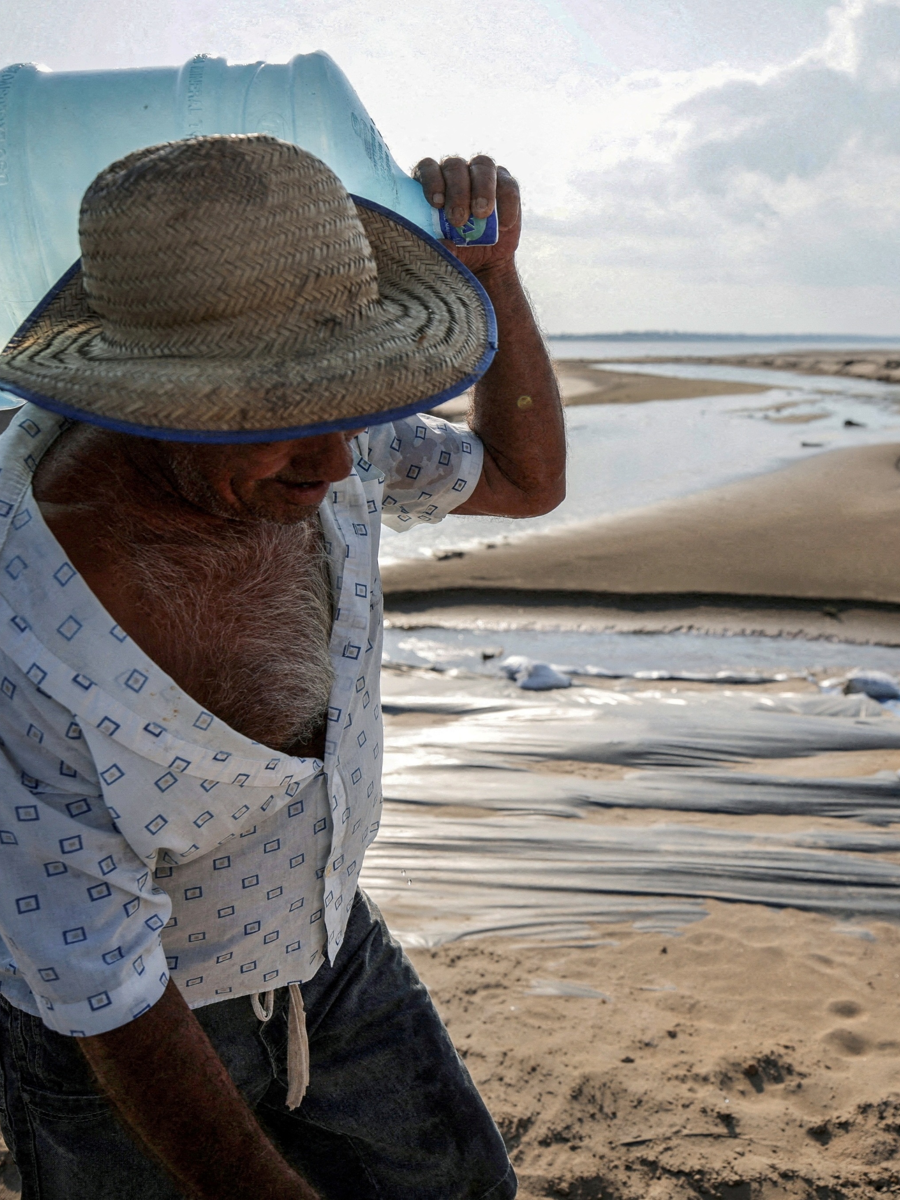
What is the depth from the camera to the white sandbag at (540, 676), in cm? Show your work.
Edge pixels: (515, 680), (571, 681)
Actual size across the line of sight: about 30.0 cm
Size in pixels = sqrt((571 - 515)^2 + (681 - 680)^2) = 56 px
Focal length: about 940 px
Distance = focal length * actual size / size in pixels = 940 * 30.0 / 56 = 503.6 cm
